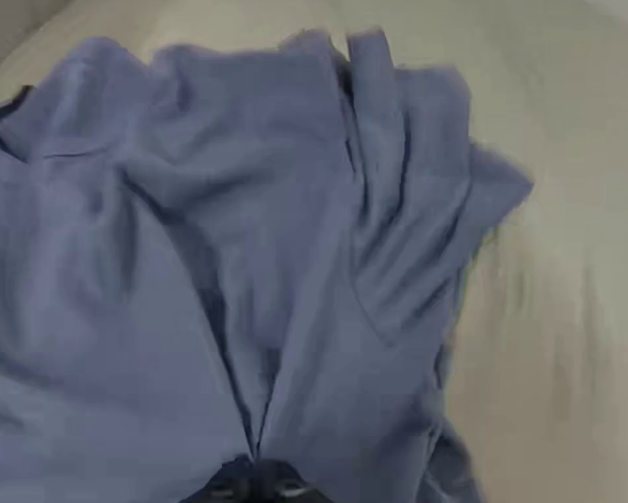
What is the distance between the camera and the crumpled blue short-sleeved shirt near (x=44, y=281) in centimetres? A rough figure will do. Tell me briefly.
The crumpled blue short-sleeved shirt near (x=44, y=281) sits about 14cm away.

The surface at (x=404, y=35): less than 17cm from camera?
No

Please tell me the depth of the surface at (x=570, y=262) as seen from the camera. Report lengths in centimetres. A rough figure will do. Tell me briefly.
17cm.

